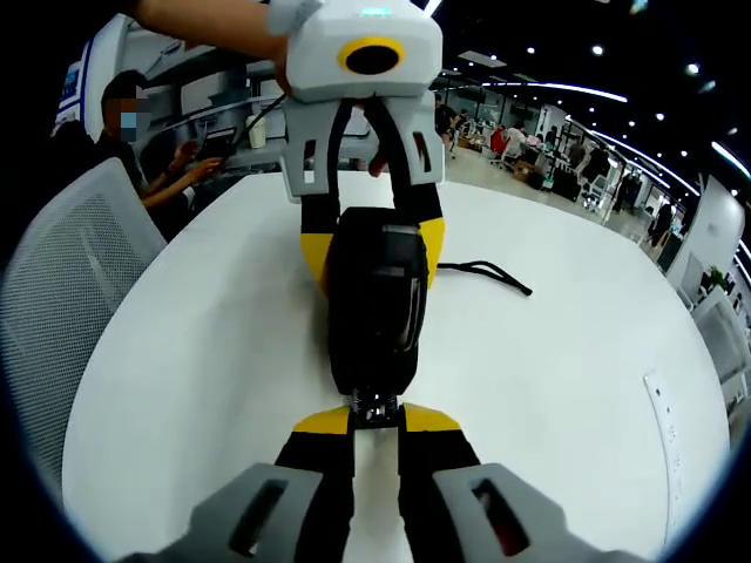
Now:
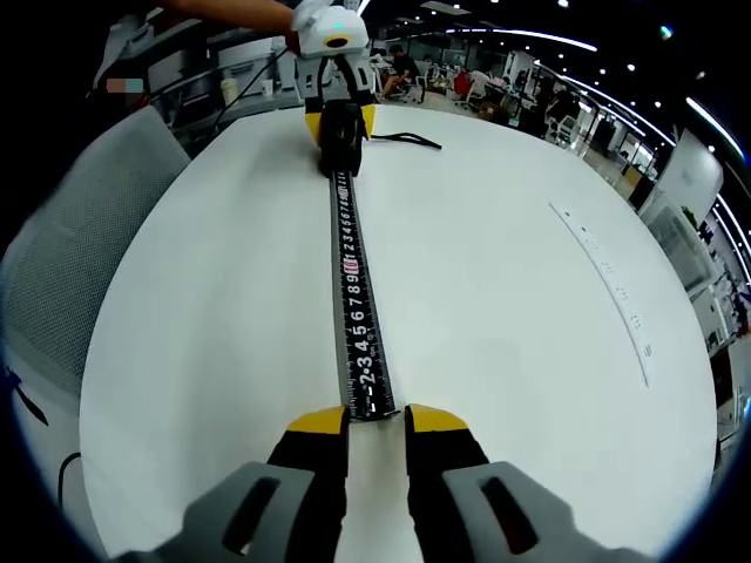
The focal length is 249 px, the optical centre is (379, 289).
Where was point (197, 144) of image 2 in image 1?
[220, 184]
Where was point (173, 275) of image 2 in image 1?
[121, 496]
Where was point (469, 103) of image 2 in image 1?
[505, 162]
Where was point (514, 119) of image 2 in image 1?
[548, 180]
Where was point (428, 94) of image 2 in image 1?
[463, 150]
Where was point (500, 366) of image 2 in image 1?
out of view
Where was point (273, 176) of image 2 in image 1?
[247, 348]
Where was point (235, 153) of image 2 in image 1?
[211, 252]
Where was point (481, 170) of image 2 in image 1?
[577, 329]
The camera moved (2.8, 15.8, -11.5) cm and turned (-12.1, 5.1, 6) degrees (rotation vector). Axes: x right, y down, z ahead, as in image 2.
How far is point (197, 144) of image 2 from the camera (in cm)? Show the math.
Match in image 1: (220, 184)
Lens distortion: too large to triangulate
Depth by eye: about 96.7 cm
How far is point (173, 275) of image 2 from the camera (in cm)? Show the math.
Match in image 1: (121, 496)
Lens distortion: too large to triangulate
Depth by eye: about 16.9 cm
